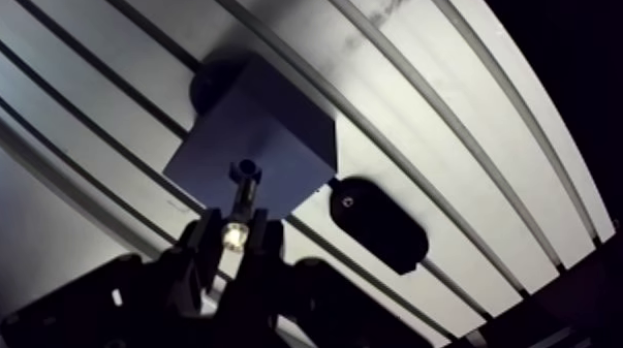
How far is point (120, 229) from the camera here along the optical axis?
0.338 m

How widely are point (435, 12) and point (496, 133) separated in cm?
10.5

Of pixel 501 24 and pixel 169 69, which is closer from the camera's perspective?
pixel 501 24

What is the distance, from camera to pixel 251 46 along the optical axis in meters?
0.254

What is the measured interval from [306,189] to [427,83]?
0.120 metres

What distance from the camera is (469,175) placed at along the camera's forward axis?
0.299 metres

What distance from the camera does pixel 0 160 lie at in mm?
292

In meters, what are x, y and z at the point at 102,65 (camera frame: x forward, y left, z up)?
(0.266, 0.160, 0.084)

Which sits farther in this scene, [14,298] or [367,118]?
[14,298]

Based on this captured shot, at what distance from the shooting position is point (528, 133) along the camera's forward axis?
10.89 inches

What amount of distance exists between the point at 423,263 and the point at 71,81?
1.135 feet

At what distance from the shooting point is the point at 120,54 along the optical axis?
0.255m

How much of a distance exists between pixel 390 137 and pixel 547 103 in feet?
0.424

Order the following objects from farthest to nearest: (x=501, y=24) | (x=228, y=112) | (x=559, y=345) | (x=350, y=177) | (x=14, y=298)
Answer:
(x=559, y=345), (x=14, y=298), (x=350, y=177), (x=501, y=24), (x=228, y=112)

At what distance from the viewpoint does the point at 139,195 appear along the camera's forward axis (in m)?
0.321

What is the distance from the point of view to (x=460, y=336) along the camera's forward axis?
16.08 inches

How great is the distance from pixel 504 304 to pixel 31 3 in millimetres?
536

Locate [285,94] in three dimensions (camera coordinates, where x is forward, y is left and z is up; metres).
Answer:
(0.240, 0.016, 0.049)

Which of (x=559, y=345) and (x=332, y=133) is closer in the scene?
(x=332, y=133)

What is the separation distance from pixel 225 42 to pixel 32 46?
0.168m

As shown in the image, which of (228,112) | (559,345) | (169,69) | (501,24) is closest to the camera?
(228,112)

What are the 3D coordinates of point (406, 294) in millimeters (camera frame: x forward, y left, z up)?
(372, -94, -119)

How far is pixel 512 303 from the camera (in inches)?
14.94
